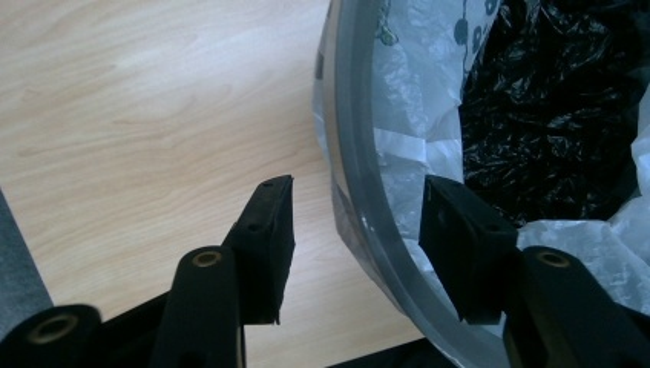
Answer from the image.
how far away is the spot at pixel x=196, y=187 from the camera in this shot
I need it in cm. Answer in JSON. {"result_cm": 39.0}
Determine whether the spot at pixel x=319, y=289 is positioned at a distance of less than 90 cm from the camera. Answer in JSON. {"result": true}
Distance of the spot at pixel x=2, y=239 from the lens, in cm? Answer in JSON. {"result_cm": 101.8}
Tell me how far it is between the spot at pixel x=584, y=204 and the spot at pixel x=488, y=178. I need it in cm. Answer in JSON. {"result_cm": 6.6}
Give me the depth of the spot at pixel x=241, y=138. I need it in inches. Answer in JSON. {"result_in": 15.1}
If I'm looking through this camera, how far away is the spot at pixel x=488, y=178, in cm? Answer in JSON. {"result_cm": 23.5}
